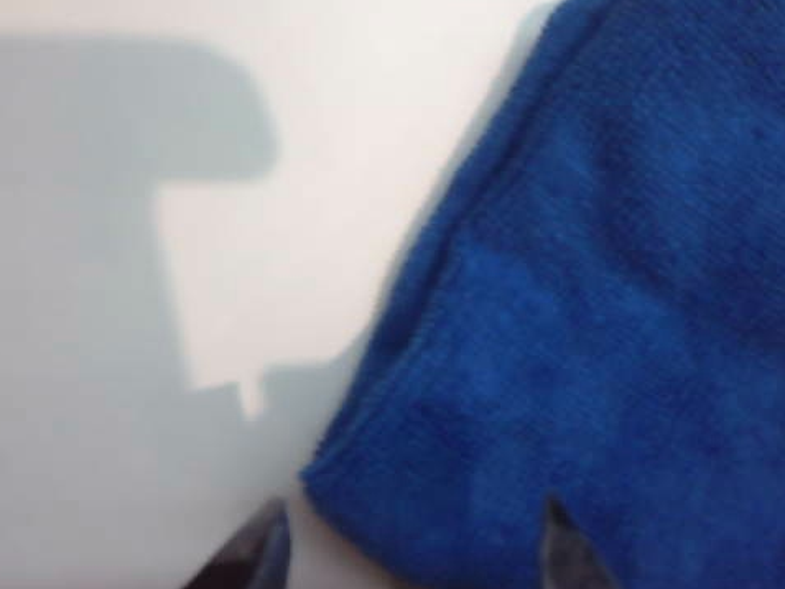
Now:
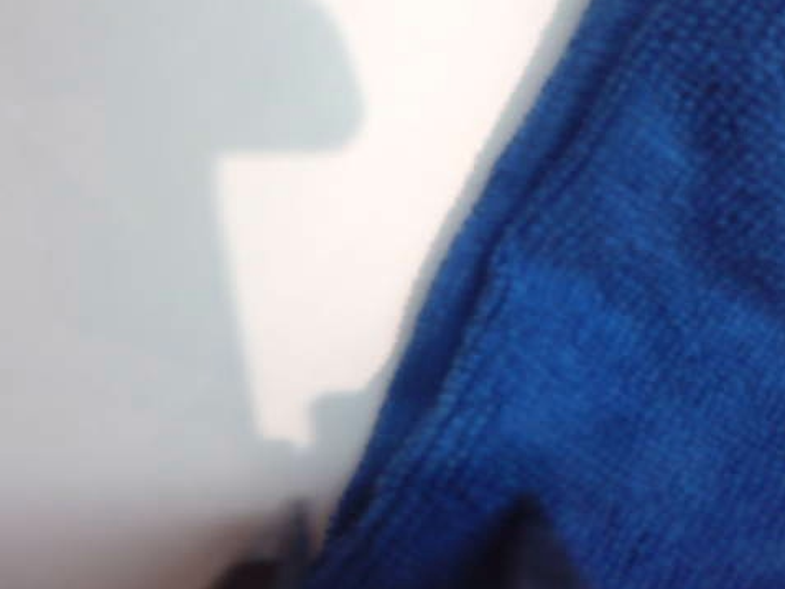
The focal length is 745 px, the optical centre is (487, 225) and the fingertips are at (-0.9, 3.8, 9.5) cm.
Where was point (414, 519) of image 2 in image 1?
[390, 426]
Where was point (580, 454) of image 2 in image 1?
[516, 392]
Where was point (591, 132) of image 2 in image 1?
[524, 152]
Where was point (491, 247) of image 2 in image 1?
[450, 235]
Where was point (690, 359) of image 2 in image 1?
[596, 326]
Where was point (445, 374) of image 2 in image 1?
[415, 324]
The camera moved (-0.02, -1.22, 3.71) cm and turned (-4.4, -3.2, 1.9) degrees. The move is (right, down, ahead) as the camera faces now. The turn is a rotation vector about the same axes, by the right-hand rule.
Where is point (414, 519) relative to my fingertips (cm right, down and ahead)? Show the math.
Match in image 1: (390, 426)
Lens distortion: small
Corrected for the turn = (390, 426) rotated by (4.4, 3.2, -1.9) degrees = (439, 367)
Shift in y = 367 − 519 = -152 px
Pixels from centre = 367 − 225 = 142 px
Depth = (focal length × move down − pixels from centre × move ahead) / shift = (745 × (-1.22) − 142 × 3.71) / (-152) = (-908.9 − 526.82) / (-152) = -1435.72 / (-152) = 9.4 cm
Right of the camera = (x − centre x) × depth / focal length = (414 − 487) × 9.4 / 745 = -0.9 cm
Down from the camera = (y − centre y) × depth / focal length = (519 − 225) × 9.4 / 745 = 3.7 cm
Offset = (right, down, depth) − fingertips = (-0.9, 3.7, 9.4) − (-0.9, 3.8, 9.5) = (0.0, -0.1, -0.1) cm
Would closing now pinch that exact spot? yes
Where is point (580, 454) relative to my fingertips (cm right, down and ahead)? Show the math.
Match in image 1: (516, 392)
Lens distortion: small
Corrected for the turn = (516, 392) rotated by (4.4, 3.2, -1.9) degrees = (562, 332)
Shift in y = 332 − 454 = -122 px
Pixels from centre = 332 − 225 = 107 px
Depth = (focal length × move down − pixels from centre × move ahead) / shift = (745 × (-1.22) − 107 × 3.71) / (-122) = (-908.9 − 396.97) / (-122) = -1305.87 / (-122) = 10.7 cm
Right of the camera = (x − centre x) × depth / focal length = (580 − 487) × 10.7 / 745 = 1.3 cm
Down from the camera = (y − centre y) × depth / focal length = (454 − 225) × 10.7 / 745 = 3.3 cm
Offset = (right, down, depth) − fingertips = (1.3, 3.3, 10.7) − (-0.9, 3.8, 9.5) = (2.2, -0.5, 1.2) cm
Would closing now pinch that exact spot? maybe
